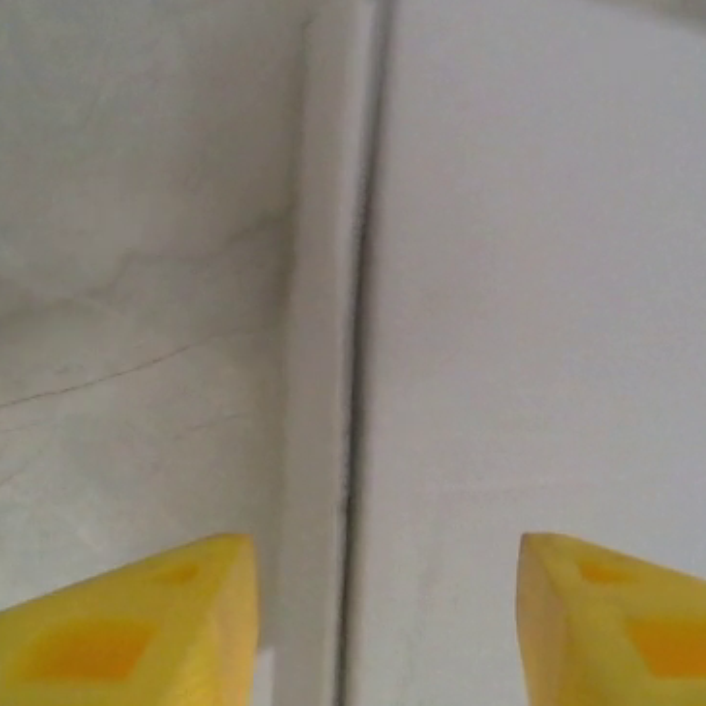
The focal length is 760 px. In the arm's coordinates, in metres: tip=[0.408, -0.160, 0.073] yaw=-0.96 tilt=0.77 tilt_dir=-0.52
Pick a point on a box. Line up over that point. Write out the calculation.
Box: pixel (648, 281)
Going straight down, the gripper lands at: (183, 455)
Error right in the image: about 0.073 m
Error up in the image: about 0.029 m
Image right, in the arm's axes = (cos(yaw), sin(yaw)) = (cos(-0.96), sin(-0.96)) = (0.574, -0.819)
Image up, in the arm's axes = (-sin(yaw), cos(yaw)) = (0.819, 0.574)
Move = error right * image right + error up * image up = 0.073 * (0.574, -0.819) + 0.029 * (0.819, 0.574) = (0.066, -0.043) m
Goal = tip + move = (0.408, -0.160) + (0.066, -0.043) = (0.474, -0.203) m
Distance to move = sqrt(0.066^2 + (-0.043)^2) = 0.079 m
Lined up to begin with (within 0.02 m)? 0.079 >= 0.02, so no
